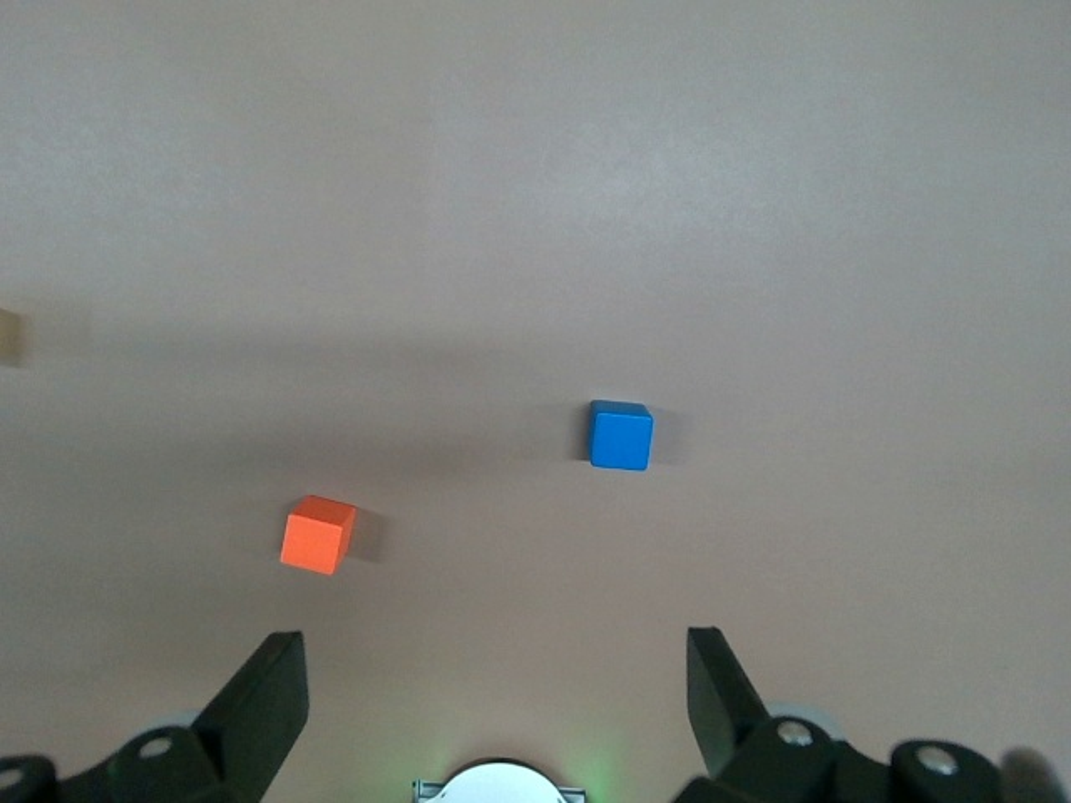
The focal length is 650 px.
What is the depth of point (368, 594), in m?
0.64
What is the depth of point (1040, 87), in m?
0.53
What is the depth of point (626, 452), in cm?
55.7
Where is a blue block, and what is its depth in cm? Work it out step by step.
Location: (623, 427)
Opposite edges: (618, 467), (623, 404)
Apparent size = sqrt((623 - 618)^2 + (467 - 404)^2) = 63 px
Real size ≈ 5.6 cm
Distance from the camera = focal length * real size / apparent size = 650 * 5.6 / 63 = 57.8 cm
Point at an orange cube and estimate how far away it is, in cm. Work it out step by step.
Location: (322, 522)
Opposite edges: (309, 570), (326, 498)
Apparent size = sqrt((326 - 309)^2 + (570 - 498)^2) = 74 px
Real size ≈ 6.6 cm
Distance from the camera = focal length * real size / apparent size = 650 * 6.6 / 74 = 58.0 cm
